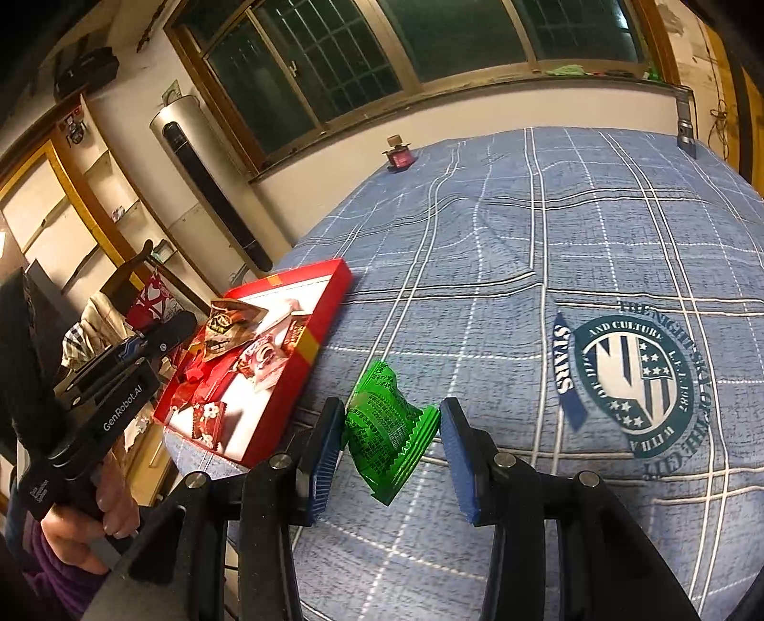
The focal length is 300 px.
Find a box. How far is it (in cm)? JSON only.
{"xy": [296, 353], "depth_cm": 27.0}
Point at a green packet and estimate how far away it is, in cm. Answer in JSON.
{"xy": [389, 432], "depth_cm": 10.8}
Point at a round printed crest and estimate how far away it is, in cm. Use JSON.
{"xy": [635, 382], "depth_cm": 15.1}
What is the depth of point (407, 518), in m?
0.162
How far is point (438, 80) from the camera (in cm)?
105.5
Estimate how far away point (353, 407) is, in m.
0.112
